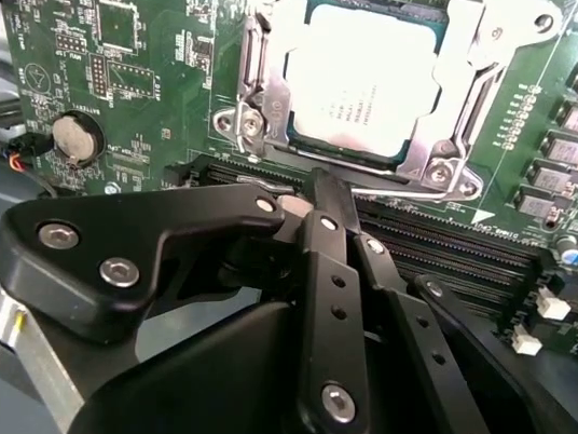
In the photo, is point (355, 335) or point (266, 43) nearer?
point (355, 335)

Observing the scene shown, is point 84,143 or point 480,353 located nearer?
point 480,353

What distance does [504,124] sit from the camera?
0.140 m

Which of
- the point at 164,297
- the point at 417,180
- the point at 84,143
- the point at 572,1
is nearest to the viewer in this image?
the point at 164,297

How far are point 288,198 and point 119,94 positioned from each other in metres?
0.093

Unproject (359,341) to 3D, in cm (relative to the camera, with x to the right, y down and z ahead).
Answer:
(1.3, 2.3, 7.8)

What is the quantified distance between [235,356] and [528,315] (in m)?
0.134

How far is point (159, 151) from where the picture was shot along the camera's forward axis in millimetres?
183

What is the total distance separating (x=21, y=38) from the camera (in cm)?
17.3

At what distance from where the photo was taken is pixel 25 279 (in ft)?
0.228

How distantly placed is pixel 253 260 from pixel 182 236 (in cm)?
2.5

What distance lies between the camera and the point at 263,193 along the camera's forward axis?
11.7 centimetres

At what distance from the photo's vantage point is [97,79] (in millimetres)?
173

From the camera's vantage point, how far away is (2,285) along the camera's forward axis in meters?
0.073

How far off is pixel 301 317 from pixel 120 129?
137 mm

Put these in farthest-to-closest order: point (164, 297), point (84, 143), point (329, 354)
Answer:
1. point (84, 143)
2. point (164, 297)
3. point (329, 354)

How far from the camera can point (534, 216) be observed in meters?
0.153

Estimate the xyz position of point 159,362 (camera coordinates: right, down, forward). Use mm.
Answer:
(-20, 23, 67)

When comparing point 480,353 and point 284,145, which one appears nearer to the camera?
point 480,353

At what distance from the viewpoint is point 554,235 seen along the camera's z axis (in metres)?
0.155

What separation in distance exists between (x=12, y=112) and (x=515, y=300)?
241 mm

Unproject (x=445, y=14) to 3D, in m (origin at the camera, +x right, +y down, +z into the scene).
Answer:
(0.046, -0.059, 0.124)

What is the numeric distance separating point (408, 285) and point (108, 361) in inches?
3.15
